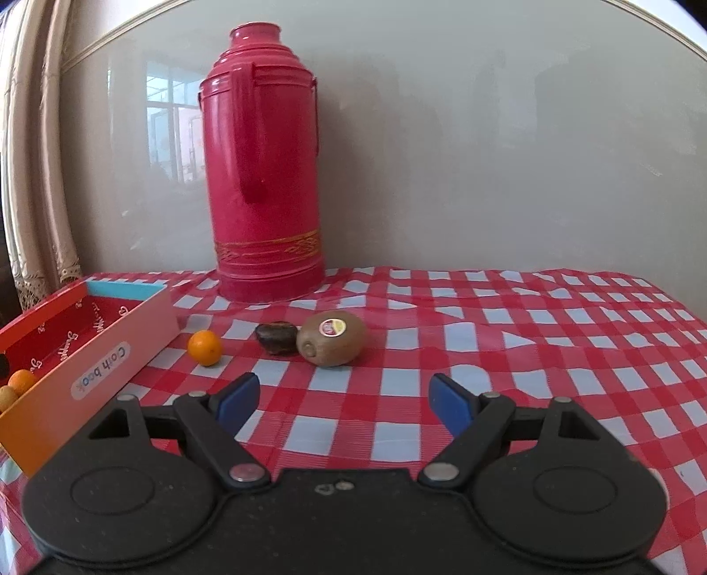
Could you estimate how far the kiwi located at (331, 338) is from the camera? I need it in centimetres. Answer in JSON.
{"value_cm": 25.3}
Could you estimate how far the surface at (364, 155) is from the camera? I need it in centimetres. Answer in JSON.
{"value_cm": 45.2}
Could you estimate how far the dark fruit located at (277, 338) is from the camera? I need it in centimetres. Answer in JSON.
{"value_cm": 28.2}
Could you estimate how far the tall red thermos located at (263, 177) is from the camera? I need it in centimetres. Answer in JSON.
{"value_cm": 33.2}
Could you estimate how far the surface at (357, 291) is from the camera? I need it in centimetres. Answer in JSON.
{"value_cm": 40.7}
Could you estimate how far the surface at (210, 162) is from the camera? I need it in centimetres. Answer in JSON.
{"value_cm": 34.8}
